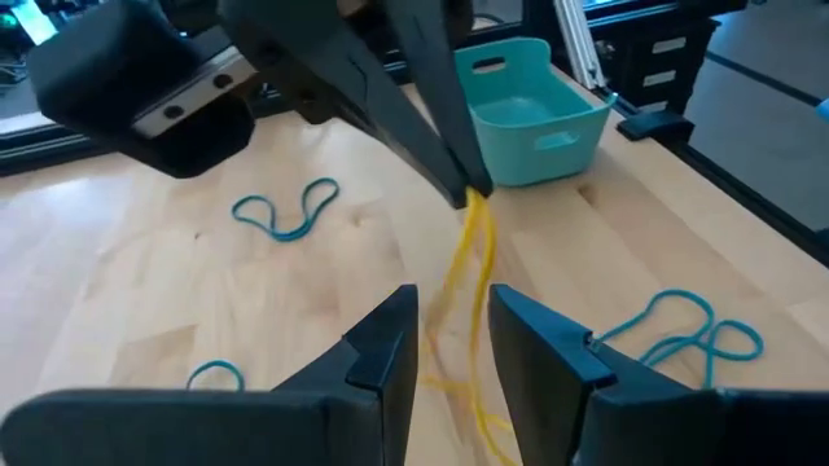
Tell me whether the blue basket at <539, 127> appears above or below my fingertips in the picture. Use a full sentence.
In the picture, the blue basket at <539, 127> is above the fingertips.
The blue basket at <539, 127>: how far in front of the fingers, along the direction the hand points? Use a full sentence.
Counting only the direction the gripper points, the blue basket at <539, 127> is ahead of the jaw tips by 19.6 centimeters.
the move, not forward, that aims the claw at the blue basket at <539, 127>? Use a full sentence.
Lining up the fingers on the blue basket at <539, 127> means moving them 7.2 centimeters to the right and 2.8 centimeters up.
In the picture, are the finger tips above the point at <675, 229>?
No.
